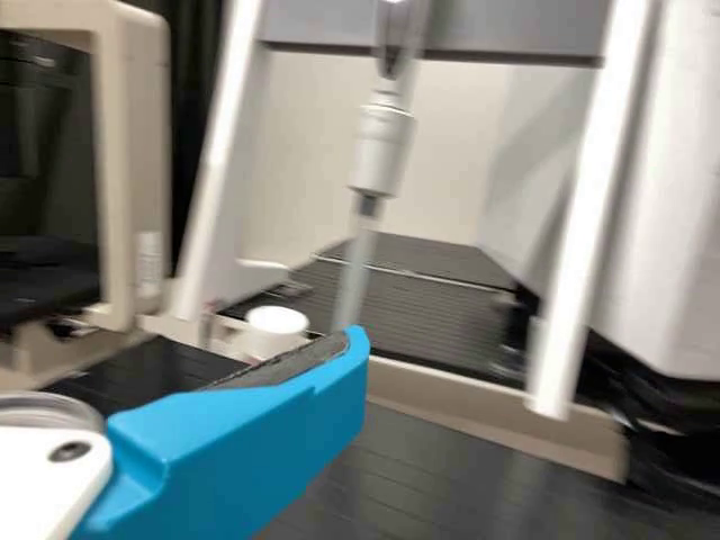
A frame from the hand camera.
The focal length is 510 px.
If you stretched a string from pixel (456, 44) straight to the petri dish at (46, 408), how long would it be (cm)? 30.9 cm.
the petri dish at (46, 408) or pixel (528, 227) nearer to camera The petri dish at (46, 408).
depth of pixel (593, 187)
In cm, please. 29.2 cm.
